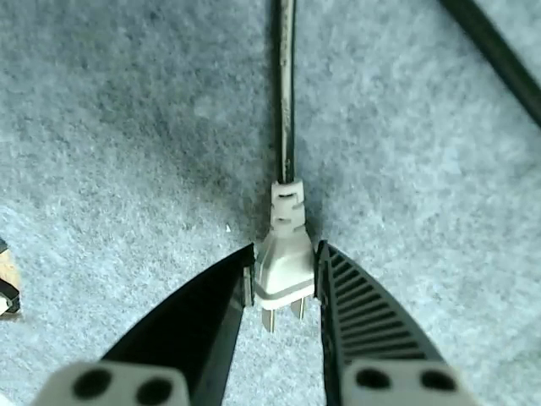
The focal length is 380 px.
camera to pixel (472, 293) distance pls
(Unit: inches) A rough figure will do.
That's 5 inches.
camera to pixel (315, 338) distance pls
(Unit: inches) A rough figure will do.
That's 6 inches.
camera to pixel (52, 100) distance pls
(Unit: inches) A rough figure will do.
That's 5 inches.
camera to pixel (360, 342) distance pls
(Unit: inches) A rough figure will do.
That's 3 inches.
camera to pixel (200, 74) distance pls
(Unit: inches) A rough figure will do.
That's 4 inches.
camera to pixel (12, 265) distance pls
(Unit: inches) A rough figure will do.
That's 8 inches.
